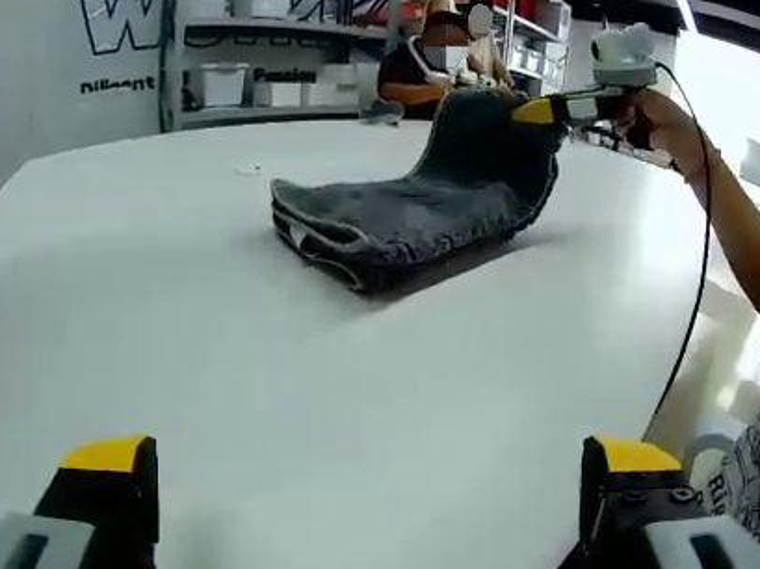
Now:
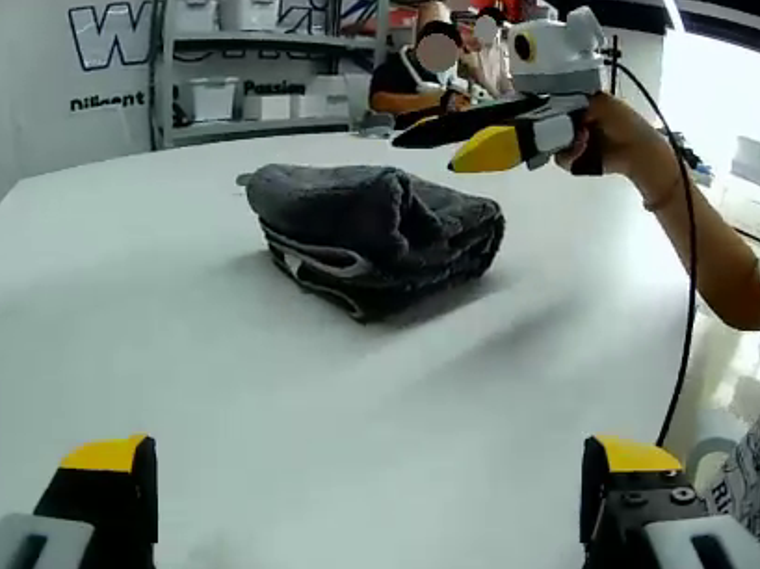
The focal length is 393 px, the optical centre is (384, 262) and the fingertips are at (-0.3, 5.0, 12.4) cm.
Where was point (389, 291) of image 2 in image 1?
[393, 268]
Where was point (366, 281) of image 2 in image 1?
[371, 258]
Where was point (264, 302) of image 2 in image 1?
[272, 279]
